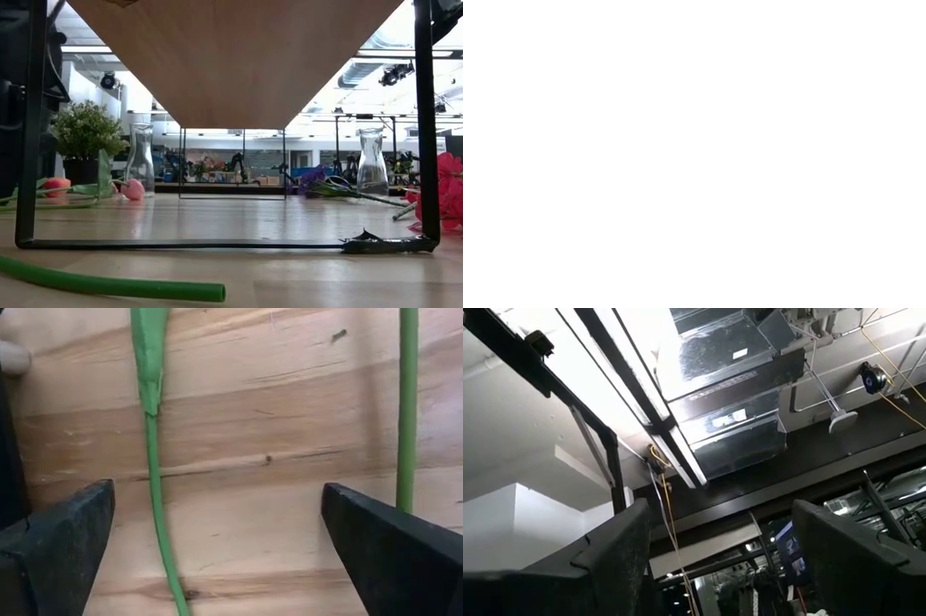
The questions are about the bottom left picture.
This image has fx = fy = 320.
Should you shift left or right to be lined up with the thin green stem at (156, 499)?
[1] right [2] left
2
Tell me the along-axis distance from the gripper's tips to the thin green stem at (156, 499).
9 mm.
